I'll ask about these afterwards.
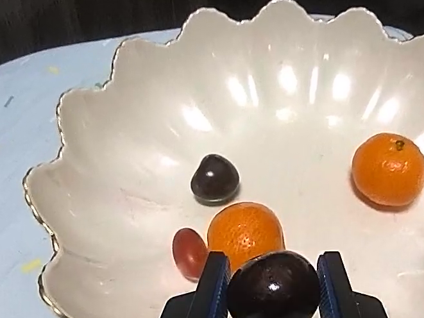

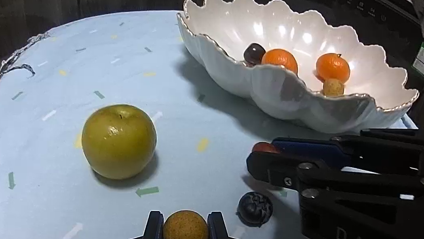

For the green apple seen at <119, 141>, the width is 4.6 cm.
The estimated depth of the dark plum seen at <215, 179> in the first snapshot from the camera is 22.3 cm.
